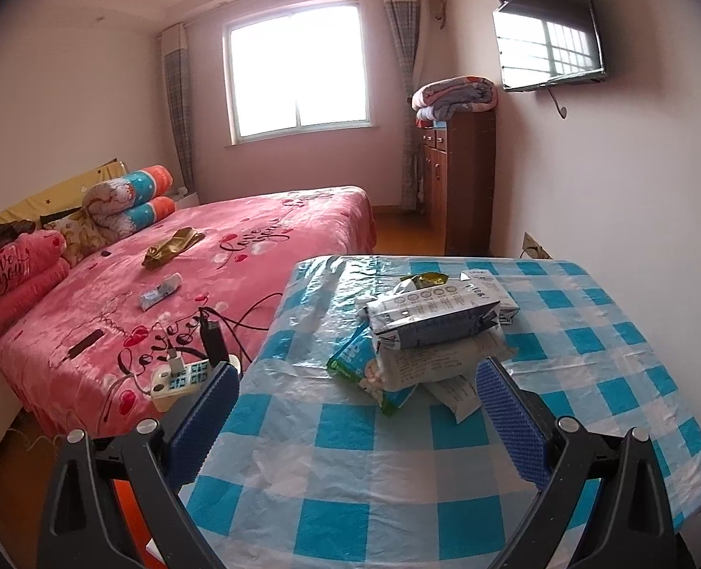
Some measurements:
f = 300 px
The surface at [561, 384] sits 275 millimetres from the camera.
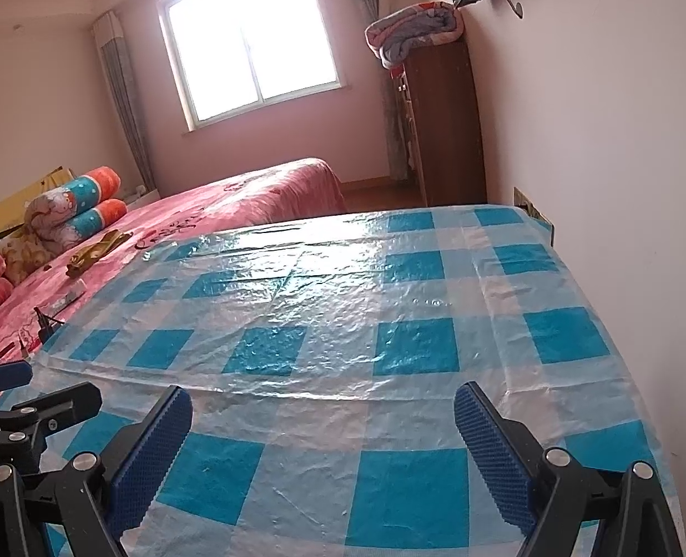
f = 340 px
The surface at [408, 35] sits 1177 millimetres from the camera.
